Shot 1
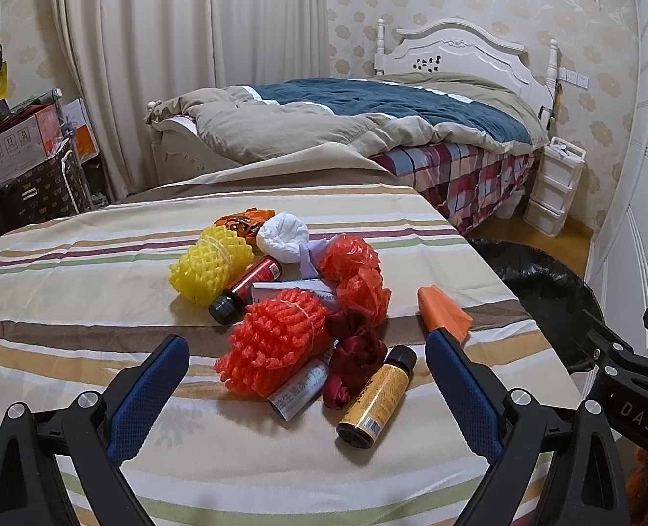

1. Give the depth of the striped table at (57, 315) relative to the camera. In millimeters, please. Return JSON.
{"result_mm": 207}
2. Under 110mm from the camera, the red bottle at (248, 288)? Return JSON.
{"result": false}
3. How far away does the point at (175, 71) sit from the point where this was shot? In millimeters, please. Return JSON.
{"result_mm": 1449}
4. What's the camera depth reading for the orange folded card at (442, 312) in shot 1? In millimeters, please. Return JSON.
{"result_mm": 212}
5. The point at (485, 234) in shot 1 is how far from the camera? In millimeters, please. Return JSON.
{"result_mm": 1494}
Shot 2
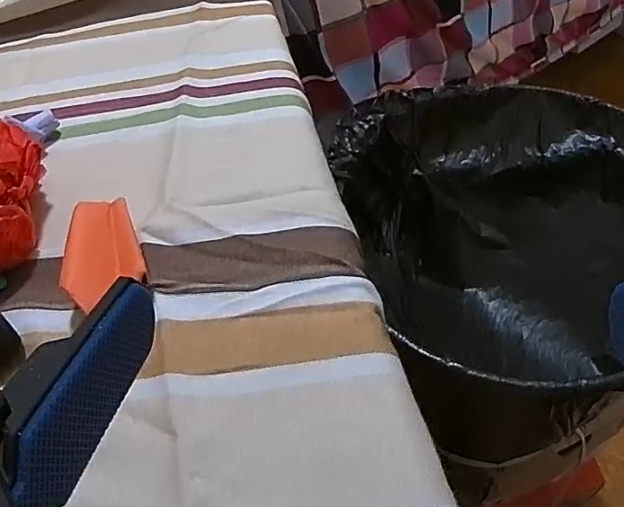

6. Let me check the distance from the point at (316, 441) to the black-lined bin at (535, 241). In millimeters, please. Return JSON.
{"result_mm": 308}
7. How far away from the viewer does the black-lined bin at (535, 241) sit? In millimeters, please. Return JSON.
{"result_mm": 414}
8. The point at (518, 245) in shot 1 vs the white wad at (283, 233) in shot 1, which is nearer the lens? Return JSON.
{"result": "white wad at (283, 233) in shot 1"}
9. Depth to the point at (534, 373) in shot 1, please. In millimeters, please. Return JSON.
{"result_mm": 181}
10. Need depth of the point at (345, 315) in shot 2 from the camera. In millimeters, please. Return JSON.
{"result_mm": 199}
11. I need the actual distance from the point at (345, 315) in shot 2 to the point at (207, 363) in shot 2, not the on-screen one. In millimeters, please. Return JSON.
{"result_mm": 52}
